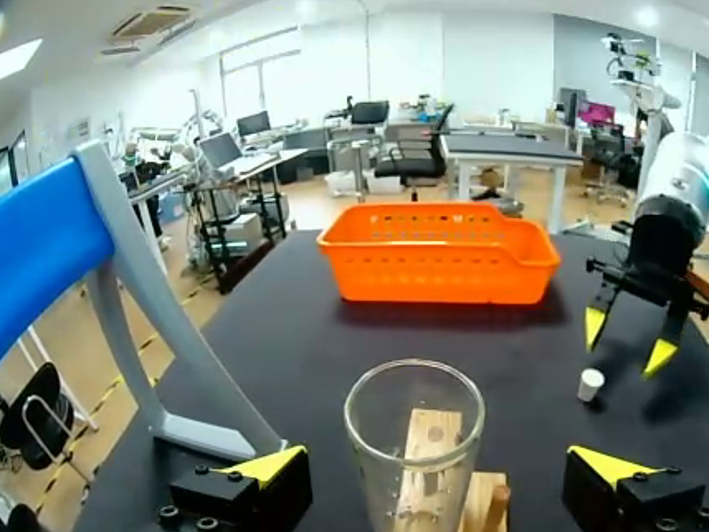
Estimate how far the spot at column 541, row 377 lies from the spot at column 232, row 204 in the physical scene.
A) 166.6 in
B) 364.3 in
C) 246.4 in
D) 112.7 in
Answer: D) 112.7 in
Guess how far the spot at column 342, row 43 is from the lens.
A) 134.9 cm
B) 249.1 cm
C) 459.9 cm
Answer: C) 459.9 cm
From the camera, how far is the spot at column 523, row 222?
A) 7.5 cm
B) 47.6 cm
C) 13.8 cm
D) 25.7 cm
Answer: B) 47.6 cm
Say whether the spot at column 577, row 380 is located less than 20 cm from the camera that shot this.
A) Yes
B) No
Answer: B) No
